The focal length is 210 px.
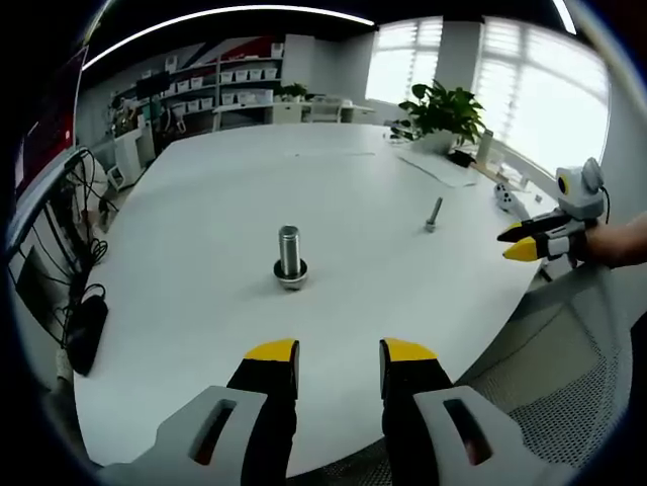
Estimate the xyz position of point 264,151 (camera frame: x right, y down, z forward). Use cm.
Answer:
(-21.4, -28.2, 56.8)

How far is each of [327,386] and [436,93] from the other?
3.528 ft

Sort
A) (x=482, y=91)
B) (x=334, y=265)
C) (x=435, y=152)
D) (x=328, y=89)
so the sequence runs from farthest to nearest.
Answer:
(x=328, y=89) → (x=482, y=91) → (x=435, y=152) → (x=334, y=265)

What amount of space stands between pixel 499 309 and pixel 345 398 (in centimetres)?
23.5

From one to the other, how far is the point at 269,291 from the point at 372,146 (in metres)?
0.690

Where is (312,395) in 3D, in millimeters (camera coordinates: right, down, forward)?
(-19, 121, 143)

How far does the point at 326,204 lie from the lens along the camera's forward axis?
0.362 metres

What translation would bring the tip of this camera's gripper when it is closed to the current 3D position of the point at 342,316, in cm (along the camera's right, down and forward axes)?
(0.8, 1.9, 8.1)

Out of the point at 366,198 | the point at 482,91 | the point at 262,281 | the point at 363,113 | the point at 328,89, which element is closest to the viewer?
the point at 262,281

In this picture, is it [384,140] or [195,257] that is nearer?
[195,257]

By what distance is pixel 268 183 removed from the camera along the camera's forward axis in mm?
405

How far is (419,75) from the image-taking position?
8.046 feet

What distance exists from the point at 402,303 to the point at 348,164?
1.367ft

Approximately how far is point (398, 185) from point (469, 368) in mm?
404

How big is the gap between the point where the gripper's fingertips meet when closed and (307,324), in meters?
0.078

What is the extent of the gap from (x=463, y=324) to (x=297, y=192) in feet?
1.117

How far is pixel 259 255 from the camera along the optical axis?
0.837ft

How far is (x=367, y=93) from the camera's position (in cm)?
347.6

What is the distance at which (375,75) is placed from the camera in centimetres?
316.4

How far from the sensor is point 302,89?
8.566 ft

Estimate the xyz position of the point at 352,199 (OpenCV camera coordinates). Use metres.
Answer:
(0.029, -0.084, 0.384)

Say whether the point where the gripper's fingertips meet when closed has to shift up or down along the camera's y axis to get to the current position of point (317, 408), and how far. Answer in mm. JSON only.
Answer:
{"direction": "down", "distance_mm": 79}

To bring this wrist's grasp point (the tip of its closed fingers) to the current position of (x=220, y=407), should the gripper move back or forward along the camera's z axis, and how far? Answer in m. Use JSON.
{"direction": "back", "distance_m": 0.076}

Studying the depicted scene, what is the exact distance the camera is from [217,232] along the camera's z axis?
0.916 feet

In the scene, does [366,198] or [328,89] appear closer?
[366,198]

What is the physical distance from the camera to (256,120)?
3.875 metres
